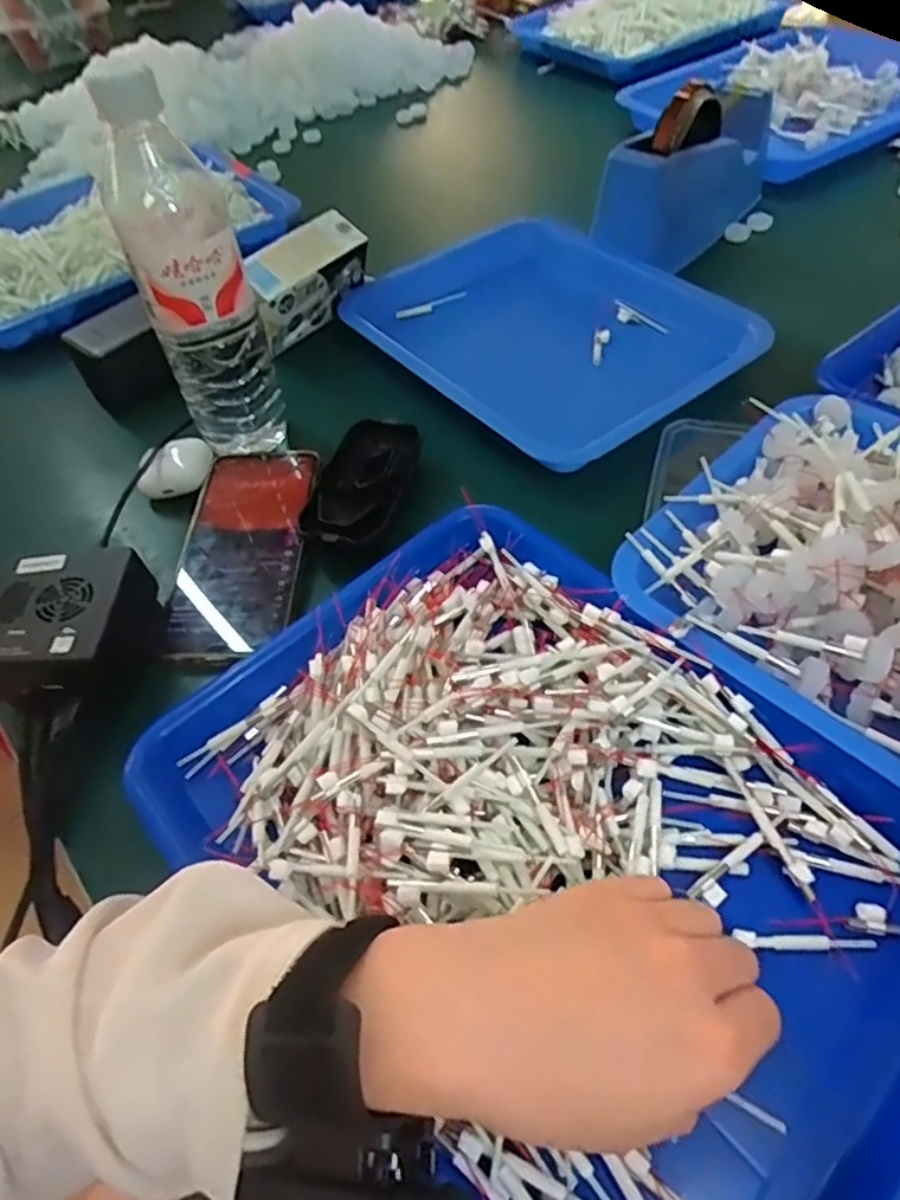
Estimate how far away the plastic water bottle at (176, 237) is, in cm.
43.7
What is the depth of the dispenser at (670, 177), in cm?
61.3
